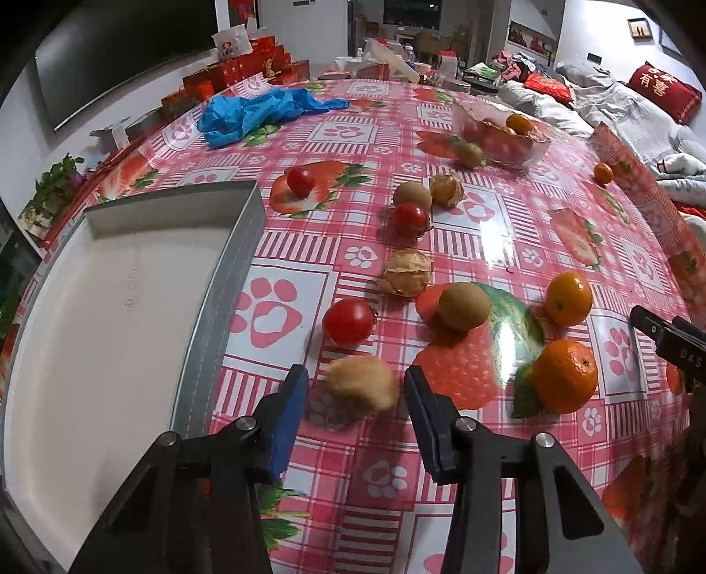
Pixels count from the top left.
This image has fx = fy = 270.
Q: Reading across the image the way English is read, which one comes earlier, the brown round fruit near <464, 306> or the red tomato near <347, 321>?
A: the red tomato
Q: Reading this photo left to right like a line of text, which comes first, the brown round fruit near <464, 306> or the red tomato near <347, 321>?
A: the red tomato
